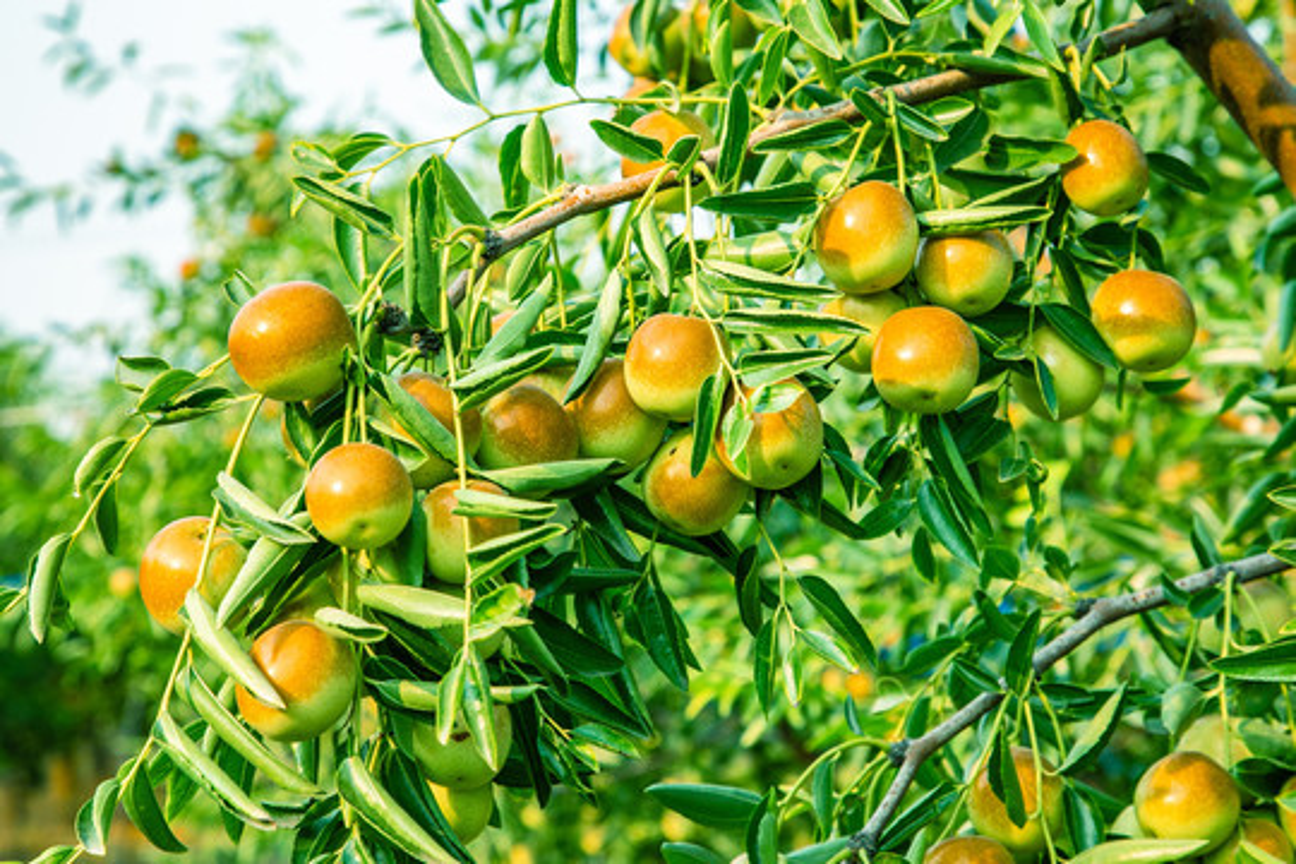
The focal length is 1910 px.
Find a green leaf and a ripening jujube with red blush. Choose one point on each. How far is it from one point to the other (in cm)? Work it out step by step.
Green leaf: pixel (243, 738), depth ≈ 50.4 cm
Ripening jujube with red blush: pixel (291, 342), depth ≈ 54.2 cm
Offset in the image plane ≈ 10.7 cm
Depth offset = 54.2 − 50.4 = 3.8 cm
Distance = √(offset in the image plane² + depth offset²) = √(10.7² + 3.8²) = 11.4 cm
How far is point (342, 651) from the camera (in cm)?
52.3
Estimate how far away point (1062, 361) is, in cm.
62.3
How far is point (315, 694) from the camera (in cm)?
51.2
